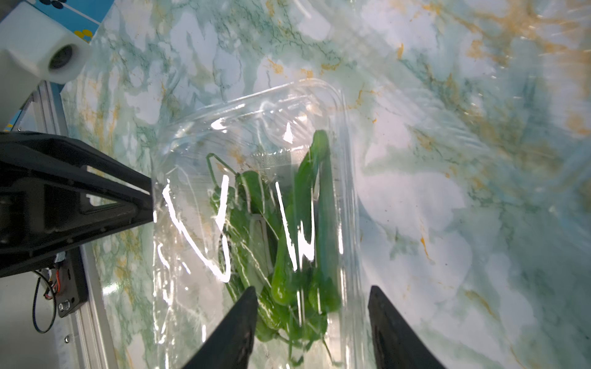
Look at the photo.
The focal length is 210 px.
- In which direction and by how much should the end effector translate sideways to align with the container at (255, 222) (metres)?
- left: 0.034 m
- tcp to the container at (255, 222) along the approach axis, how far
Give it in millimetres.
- approximately 50 mm
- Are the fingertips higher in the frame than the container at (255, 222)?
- no
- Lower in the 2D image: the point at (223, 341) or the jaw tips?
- the point at (223, 341)
